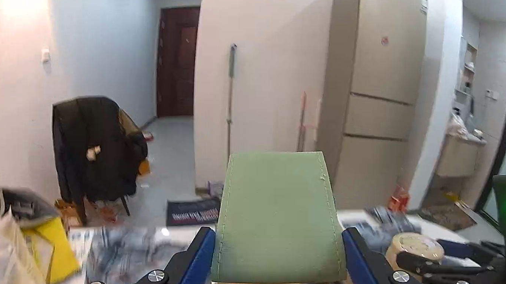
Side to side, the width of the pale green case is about 6.8cm.
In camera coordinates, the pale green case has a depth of 12.4cm.
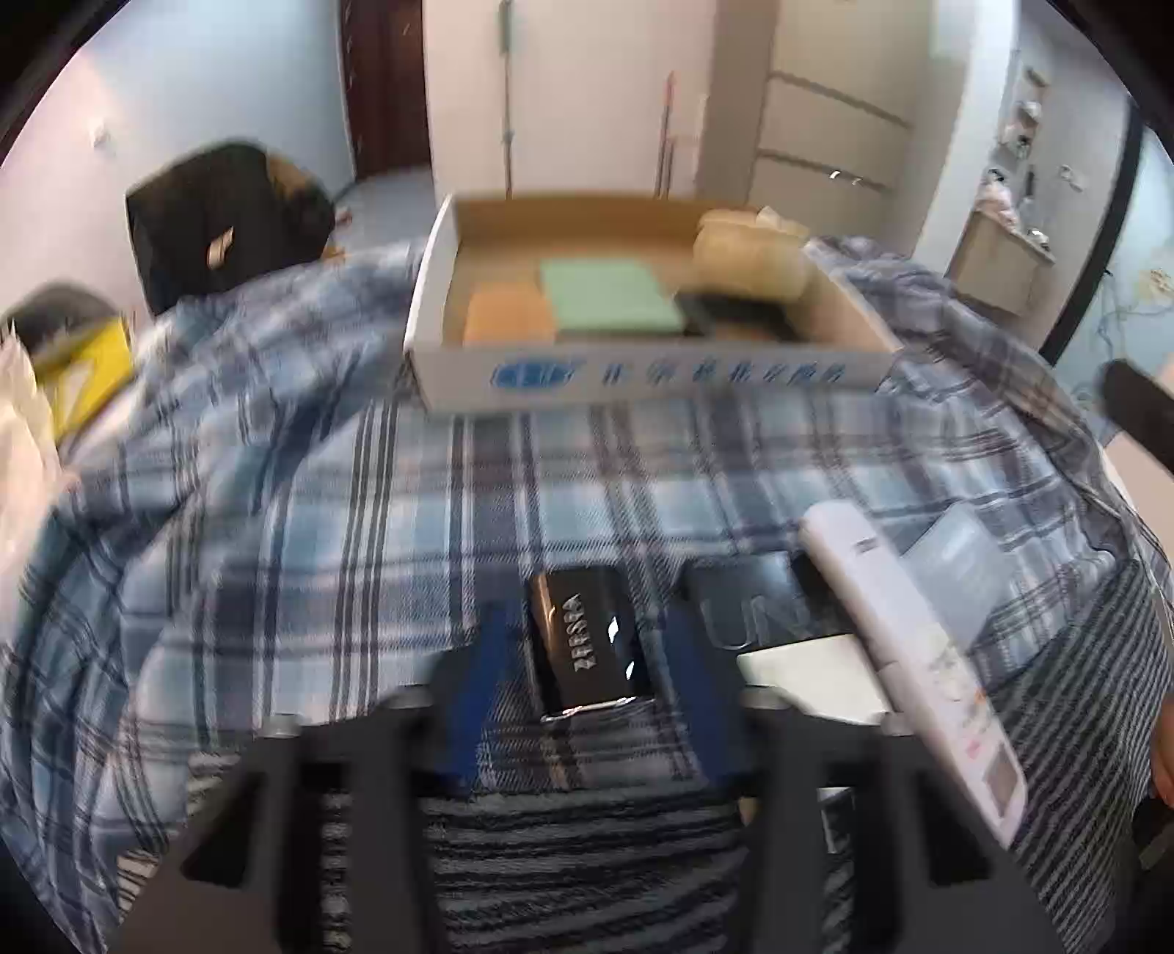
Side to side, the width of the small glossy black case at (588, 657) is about 2.6cm.
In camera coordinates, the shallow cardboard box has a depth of 27.9cm.
